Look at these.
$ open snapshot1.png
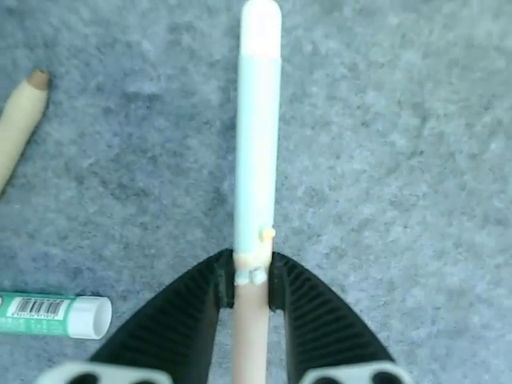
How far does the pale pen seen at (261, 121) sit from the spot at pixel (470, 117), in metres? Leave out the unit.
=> 0.08
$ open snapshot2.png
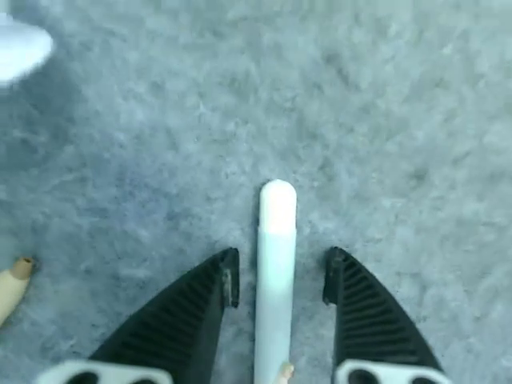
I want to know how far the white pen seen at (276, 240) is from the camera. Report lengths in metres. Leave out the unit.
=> 0.11
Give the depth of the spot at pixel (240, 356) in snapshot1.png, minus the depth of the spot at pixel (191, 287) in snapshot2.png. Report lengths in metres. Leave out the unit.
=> 0.03
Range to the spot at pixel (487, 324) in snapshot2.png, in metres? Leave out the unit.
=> 0.13
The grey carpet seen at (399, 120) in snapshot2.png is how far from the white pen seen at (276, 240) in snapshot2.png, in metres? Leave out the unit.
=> 0.05
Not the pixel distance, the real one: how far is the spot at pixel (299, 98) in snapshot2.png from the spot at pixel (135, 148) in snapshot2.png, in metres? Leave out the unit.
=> 0.05
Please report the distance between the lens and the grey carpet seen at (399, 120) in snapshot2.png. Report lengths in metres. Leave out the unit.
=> 0.11
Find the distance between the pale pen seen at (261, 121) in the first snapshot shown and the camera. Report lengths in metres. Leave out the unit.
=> 0.11
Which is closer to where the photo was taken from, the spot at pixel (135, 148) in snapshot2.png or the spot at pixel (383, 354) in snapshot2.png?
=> spot at pixel (383, 354) in snapshot2.png
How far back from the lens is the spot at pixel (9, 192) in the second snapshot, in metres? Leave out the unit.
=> 0.11
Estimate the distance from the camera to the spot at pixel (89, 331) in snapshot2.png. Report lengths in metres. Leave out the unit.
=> 0.13
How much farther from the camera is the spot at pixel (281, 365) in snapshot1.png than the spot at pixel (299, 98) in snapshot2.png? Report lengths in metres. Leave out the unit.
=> 0.09
